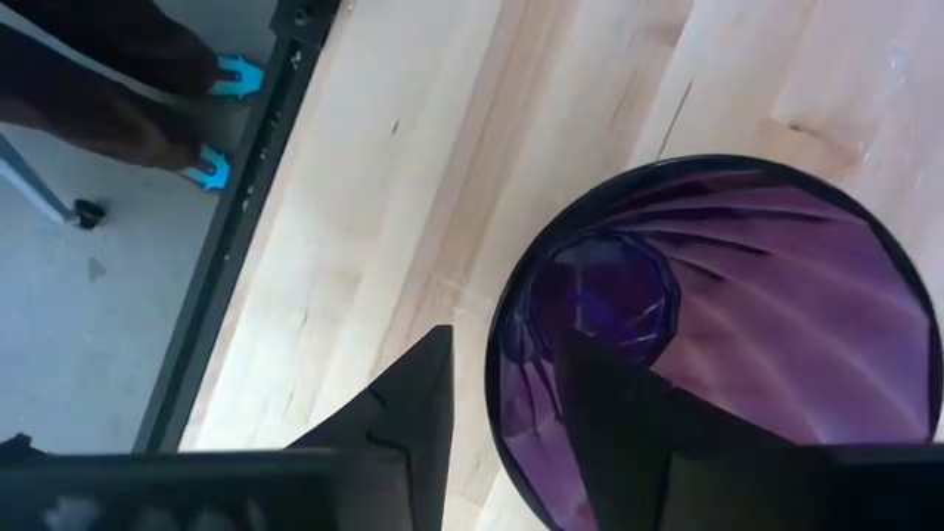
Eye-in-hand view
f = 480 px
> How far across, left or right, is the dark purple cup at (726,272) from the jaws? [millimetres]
Close to 44 millimetres right.
